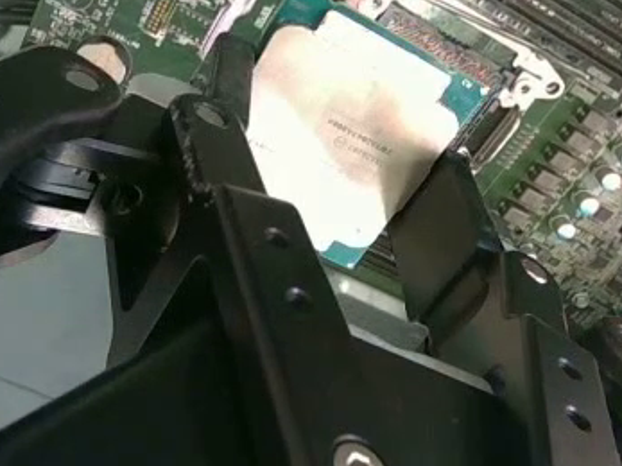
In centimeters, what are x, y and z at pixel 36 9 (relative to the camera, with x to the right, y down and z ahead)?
(-10.5, -8.5, 26.0)

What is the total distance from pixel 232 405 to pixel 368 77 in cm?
8.2

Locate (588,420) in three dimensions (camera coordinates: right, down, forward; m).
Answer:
(0.034, 0.023, 0.090)

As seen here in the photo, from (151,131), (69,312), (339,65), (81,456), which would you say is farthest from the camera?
(69,312)

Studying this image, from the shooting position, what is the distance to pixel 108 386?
69mm

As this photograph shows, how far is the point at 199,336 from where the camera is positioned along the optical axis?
0.258 ft

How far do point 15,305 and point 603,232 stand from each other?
249mm

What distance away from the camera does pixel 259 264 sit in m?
0.08

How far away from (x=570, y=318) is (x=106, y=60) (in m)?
0.25

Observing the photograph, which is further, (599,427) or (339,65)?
(339,65)

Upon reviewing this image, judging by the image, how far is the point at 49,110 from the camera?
0.09m

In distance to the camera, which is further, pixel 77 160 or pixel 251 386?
pixel 77 160

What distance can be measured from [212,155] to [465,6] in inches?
7.60

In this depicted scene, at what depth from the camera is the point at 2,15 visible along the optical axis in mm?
269

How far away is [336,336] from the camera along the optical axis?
7.8 cm

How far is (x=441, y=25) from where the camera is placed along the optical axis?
0.873ft

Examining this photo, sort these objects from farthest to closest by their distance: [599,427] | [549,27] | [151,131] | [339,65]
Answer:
[549,27] → [339,65] → [151,131] → [599,427]

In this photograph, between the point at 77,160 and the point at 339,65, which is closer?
the point at 77,160

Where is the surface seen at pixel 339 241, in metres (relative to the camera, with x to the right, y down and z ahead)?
(0.006, 0.001, 0.154)

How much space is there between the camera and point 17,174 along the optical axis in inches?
3.92

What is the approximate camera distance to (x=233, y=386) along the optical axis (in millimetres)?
74

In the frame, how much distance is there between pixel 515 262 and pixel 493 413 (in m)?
0.04

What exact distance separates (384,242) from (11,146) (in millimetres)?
249
